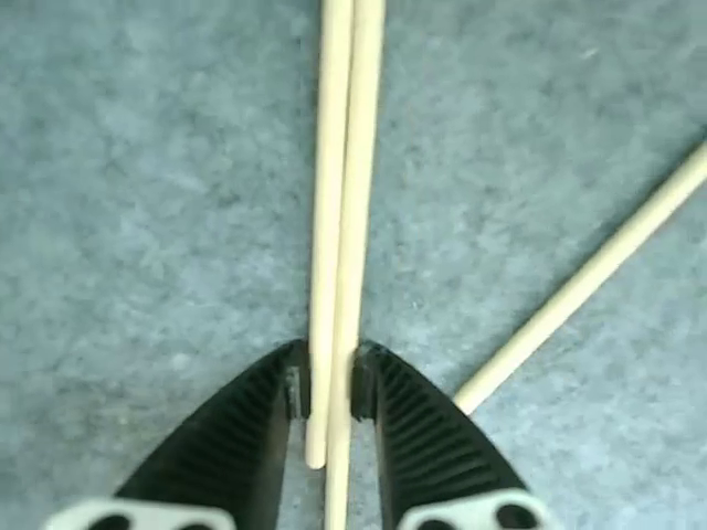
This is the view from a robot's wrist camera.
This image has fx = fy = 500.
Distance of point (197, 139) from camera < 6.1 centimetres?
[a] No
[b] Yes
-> a
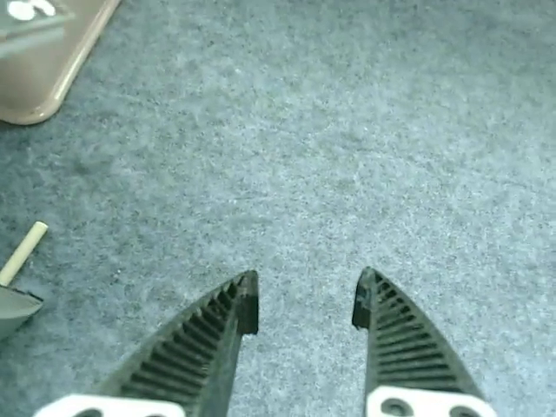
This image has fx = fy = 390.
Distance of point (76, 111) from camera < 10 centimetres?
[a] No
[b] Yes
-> a
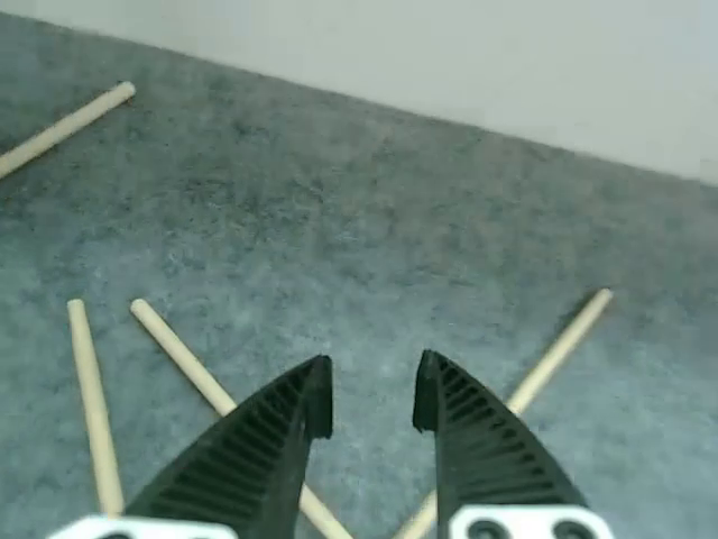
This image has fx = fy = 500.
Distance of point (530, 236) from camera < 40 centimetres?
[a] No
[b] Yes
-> b
